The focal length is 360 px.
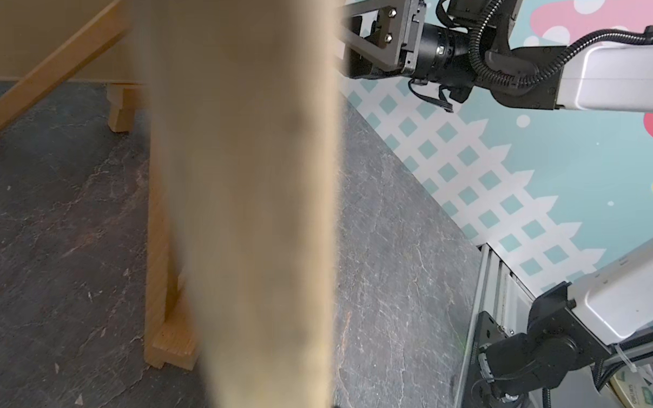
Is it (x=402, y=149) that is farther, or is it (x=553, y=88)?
(x=402, y=149)

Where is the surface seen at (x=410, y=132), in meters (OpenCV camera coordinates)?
(0.160, -0.131, 0.721)

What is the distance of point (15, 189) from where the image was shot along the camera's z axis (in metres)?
0.243

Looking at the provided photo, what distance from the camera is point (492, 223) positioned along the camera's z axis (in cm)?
73.1

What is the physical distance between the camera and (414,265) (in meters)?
0.524

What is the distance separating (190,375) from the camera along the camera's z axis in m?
0.260

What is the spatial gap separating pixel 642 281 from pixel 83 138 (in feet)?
1.636

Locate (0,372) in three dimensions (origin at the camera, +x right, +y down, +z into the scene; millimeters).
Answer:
(-189, 91, 193)

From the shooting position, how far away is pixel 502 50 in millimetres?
375

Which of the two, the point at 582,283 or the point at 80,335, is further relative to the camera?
the point at 582,283

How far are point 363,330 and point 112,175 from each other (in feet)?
0.943

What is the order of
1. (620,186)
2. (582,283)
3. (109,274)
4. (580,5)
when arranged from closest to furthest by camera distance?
(109,274)
(582,283)
(580,5)
(620,186)

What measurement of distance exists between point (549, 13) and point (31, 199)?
27.76 inches

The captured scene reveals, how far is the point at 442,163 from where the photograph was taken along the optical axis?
2.368ft

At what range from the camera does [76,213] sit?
0.263m

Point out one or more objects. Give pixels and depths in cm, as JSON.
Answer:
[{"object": "slanted strut", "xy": [50, 68], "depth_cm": 20.5}]

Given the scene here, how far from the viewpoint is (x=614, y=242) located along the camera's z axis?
26.05 inches

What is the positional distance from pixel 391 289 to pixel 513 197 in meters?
0.364
